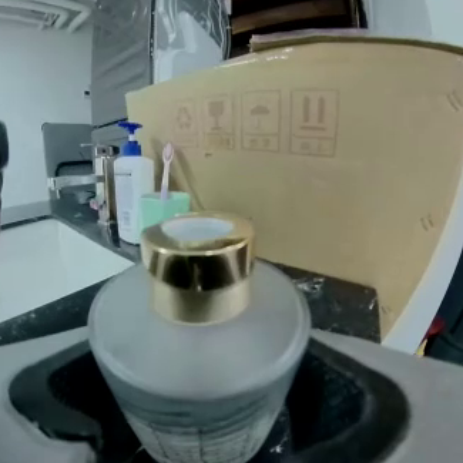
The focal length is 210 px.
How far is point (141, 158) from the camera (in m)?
0.330
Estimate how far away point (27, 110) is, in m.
1.663
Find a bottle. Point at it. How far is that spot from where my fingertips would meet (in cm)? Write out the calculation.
Where the fingertips would meet: at (192, 317), depth: about 10.7 cm
Bottle: at (133, 168), depth: about 32.5 cm
Forward = object depth - fingertip depth = 32.5 - 10.7 = 21.8 cm
Right of the fingertips: about -10.7 cm
Down from the fingertips: about -12.8 cm
Distance = sqrt(forward^2 + right^2 + down^2) = sqrt(21.8^2 + (-10.7)^2 + (-12.8)^2) = 27.5 cm
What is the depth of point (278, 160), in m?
0.243
